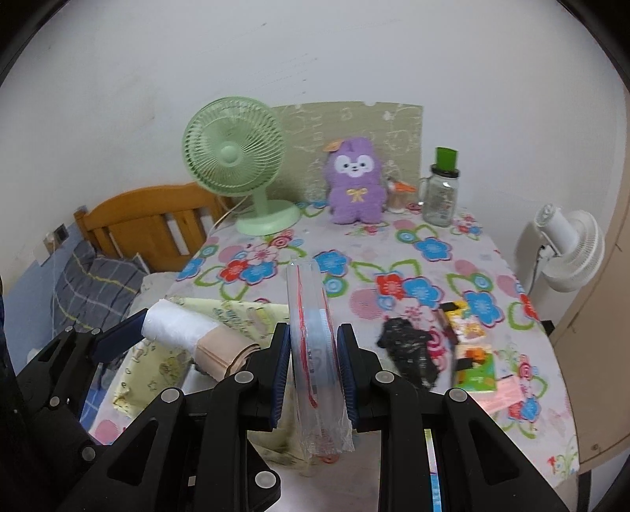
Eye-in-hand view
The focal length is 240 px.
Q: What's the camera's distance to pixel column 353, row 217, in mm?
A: 549
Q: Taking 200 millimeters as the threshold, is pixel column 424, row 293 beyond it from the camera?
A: Yes
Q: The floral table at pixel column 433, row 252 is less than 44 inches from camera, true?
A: Yes
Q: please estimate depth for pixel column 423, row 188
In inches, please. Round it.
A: 24
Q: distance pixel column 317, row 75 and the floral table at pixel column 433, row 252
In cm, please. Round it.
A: 50
